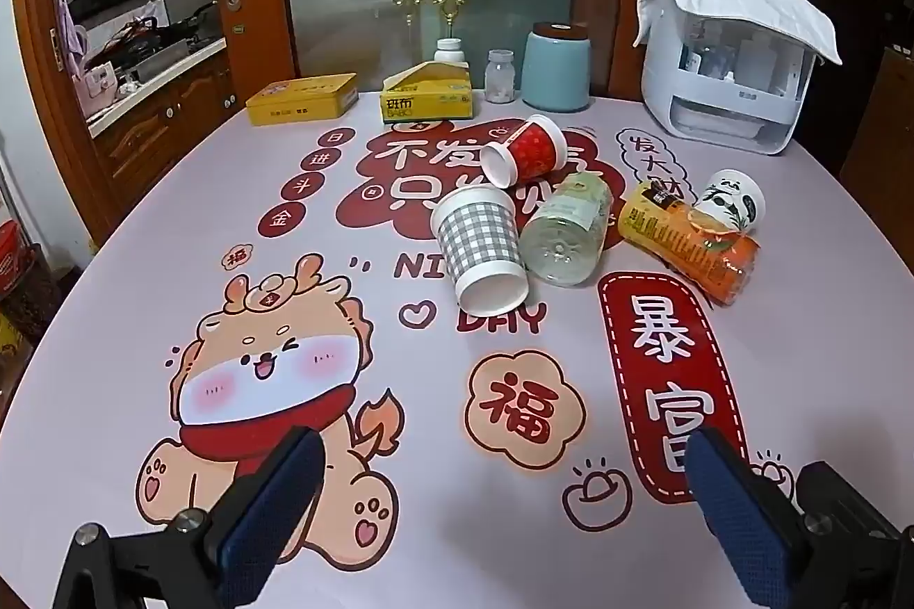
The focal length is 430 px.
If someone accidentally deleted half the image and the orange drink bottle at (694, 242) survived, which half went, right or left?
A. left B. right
A.
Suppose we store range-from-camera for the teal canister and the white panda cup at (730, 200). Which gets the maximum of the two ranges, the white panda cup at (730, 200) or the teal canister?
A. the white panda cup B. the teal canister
B.
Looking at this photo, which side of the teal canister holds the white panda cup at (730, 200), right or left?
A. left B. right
B.
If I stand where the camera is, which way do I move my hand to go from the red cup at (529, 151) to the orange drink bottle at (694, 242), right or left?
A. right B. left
A.
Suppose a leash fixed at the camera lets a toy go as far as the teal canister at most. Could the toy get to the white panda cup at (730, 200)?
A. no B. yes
B.
